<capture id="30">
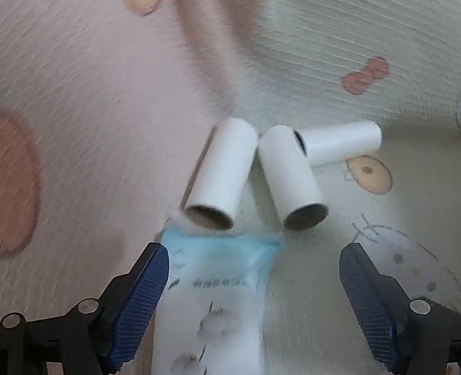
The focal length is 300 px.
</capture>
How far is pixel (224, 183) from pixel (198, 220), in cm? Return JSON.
{"result_cm": 3.9}
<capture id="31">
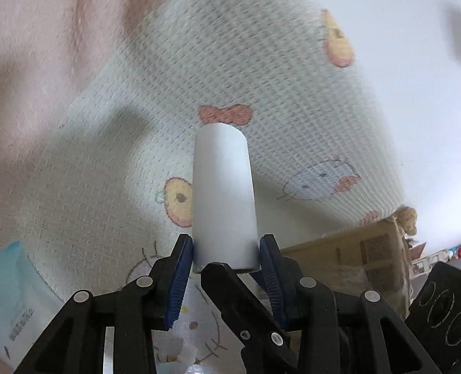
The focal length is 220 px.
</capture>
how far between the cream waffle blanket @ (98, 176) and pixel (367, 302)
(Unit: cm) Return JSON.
{"result_cm": 22.7}
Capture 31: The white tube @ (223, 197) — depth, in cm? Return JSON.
{"result_cm": 12.0}
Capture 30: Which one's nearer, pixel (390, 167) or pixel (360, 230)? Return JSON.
{"result": "pixel (360, 230)"}
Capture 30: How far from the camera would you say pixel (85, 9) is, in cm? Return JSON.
{"result_cm": 14.5}
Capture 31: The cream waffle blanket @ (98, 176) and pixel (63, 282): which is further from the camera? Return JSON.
{"result": "cream waffle blanket @ (98, 176)"}
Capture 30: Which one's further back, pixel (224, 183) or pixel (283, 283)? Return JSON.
{"result": "pixel (224, 183)"}
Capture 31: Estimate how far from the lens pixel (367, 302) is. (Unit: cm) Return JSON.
{"result_cm": 6.2}
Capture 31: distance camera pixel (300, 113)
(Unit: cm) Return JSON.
{"result_cm": 22.1}
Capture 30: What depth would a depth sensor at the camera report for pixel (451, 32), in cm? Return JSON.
{"result_cm": 21.1}
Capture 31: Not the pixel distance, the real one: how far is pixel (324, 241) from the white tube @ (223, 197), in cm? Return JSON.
{"result_cm": 17.6}
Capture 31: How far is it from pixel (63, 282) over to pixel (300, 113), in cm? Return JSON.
{"result_cm": 28.4}
